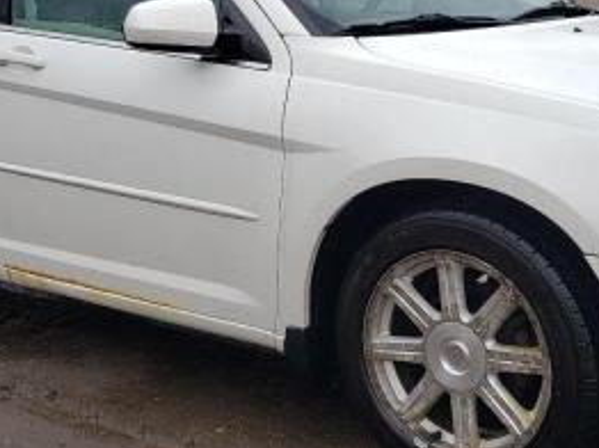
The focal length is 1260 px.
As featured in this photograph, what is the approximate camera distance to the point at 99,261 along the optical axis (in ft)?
13.3

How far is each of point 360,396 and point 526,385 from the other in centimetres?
51

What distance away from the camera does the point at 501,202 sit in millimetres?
3234

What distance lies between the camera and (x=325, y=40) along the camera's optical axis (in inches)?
140

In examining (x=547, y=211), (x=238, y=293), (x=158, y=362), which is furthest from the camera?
(x=158, y=362)

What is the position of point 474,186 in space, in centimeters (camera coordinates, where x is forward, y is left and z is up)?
(323, -45, 10)

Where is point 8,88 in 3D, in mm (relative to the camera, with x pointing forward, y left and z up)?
(4160, 948, 444)

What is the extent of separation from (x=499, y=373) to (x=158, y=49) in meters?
1.36

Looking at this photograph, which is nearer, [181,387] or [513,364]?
[513,364]

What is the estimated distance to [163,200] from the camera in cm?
380

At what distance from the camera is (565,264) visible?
3.13 meters

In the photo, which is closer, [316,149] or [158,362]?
[316,149]

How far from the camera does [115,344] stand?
4.70 m

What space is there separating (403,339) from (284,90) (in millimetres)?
769

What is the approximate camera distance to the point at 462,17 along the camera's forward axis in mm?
3944

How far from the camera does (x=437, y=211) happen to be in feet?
10.8

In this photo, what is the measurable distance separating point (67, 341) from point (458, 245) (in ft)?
6.56

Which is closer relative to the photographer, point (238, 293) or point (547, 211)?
point (547, 211)

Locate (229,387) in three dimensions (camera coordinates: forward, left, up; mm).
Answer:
(4270, 233, -550)

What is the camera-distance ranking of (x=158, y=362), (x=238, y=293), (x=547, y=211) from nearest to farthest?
(x=547, y=211) < (x=238, y=293) < (x=158, y=362)

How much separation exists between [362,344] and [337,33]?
885 mm

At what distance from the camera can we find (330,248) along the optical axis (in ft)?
11.7

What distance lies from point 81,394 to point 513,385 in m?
1.58
